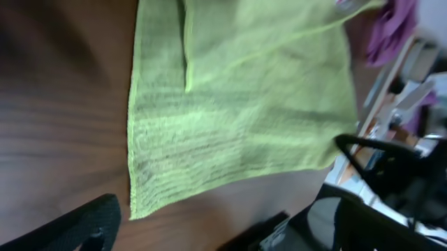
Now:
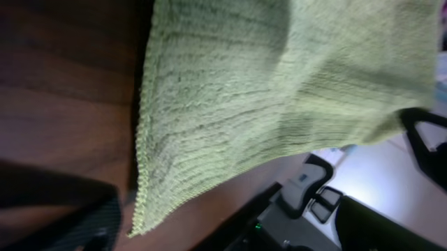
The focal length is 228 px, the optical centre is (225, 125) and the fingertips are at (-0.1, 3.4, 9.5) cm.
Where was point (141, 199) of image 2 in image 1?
[133, 194]
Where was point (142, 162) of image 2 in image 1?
[131, 173]
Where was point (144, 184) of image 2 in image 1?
[133, 185]
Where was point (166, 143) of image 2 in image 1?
[146, 165]
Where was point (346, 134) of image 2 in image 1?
[299, 160]
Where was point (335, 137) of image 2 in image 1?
[290, 163]
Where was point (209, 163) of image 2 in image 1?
[180, 180]
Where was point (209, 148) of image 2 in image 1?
[177, 170]
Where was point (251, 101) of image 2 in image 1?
[203, 140]
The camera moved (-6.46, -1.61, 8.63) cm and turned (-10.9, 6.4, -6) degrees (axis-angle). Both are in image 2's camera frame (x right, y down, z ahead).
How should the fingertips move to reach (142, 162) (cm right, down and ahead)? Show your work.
In image 1: (131, 173)
Lens distortion: small
With the camera's turn undone = (131, 173) rotated by (10.9, -6.4, 6) degrees = (99, 119)
Parallax in x = 99 − 142 = -43 px
Pixels from centre = 99 − 225 = -126 px
Depth = (focal length × move right − pixels from centre × move ahead) / parallax = (228 × (-6.46) − (-126) × 8.63) / (-43) = (-1472.88 − (-1087.38)) / (-43) = -385.5 / (-43) = 9.0 cm
Right of the camera = (x − centre x) × depth / focal length = (142 − 225) × 9.0 / 228 = -3.3 cm
Down from the camera = (y − centre y) × depth / focal length = (162 − 125) × 9.0 / 228 = 1.5 cm
From the fingertips = (right, down, depth) − fingertips = (-3.3, 1.5, 9.0) − (-0.1, 3.4, 9.5) = (-3.2, -1.9, -0.5) cm
Between the fingers? no
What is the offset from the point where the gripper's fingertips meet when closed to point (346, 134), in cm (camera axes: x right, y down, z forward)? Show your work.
In image 1: (299, 160)
Lens distortion: small
With the camera's turn undone = (299, 160) rotated by (10.9, -6.4, 6) degrees = (269, 122)
Parallax in x = 269 − 346 = -77 px
Pixels from centre = 269 − 225 = 44 px
Depth = (focal length × move right − pixels from centre × move ahead) / parallax = (228 × (-6.46) − 44 × 8.63) / (-77) = (-1472.88 − 379.72) / (-77) = -1852.6 / (-77) = 24.1 cm
Right of the camera ≈ 13.0 cm
Down from the camera ≈ 0.9 cm
From the fingertips = (right, down, depth) − fingertips = (13.0, 0.9, 24.1) − (-0.1, 3.4, 9.5) = (13.1, -2.5, 14.6) cm
Between the fingers? no
